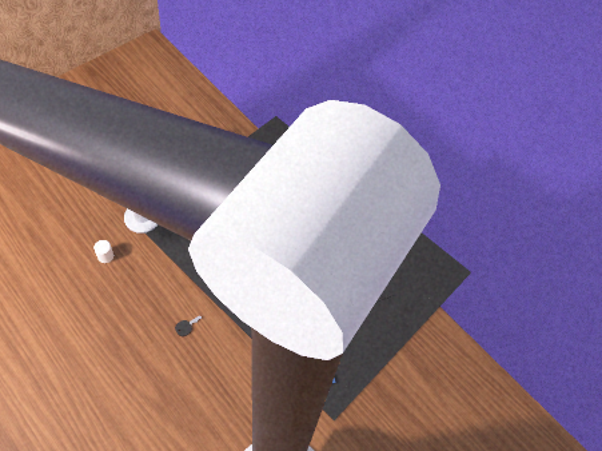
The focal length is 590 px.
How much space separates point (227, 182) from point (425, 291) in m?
0.824

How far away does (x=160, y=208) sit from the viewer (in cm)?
29.3

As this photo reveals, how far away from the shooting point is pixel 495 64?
2.577 meters

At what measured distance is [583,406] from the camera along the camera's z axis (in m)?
1.842

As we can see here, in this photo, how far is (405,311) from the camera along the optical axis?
1.013 m

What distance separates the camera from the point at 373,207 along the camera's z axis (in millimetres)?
237

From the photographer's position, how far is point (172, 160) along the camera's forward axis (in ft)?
0.933

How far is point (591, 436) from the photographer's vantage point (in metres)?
1.797

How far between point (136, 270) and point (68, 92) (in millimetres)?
672

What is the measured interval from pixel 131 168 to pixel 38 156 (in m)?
0.107

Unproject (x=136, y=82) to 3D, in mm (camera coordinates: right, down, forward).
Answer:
(-344, -300, 1213)

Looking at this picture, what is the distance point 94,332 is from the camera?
0.930m

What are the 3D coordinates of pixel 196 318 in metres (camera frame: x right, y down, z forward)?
(-0.172, 0.154, 0.960)

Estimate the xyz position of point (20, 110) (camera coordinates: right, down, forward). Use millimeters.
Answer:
(-181, -75, 368)

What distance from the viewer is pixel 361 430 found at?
0.904m
